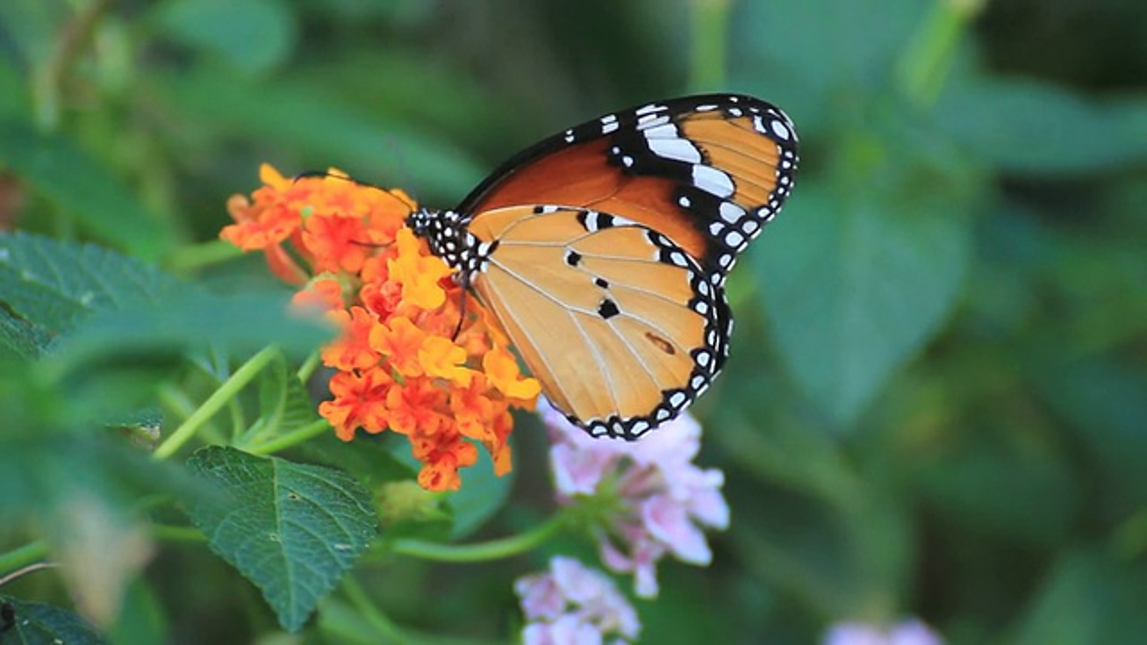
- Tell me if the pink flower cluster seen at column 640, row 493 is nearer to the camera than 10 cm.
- nope
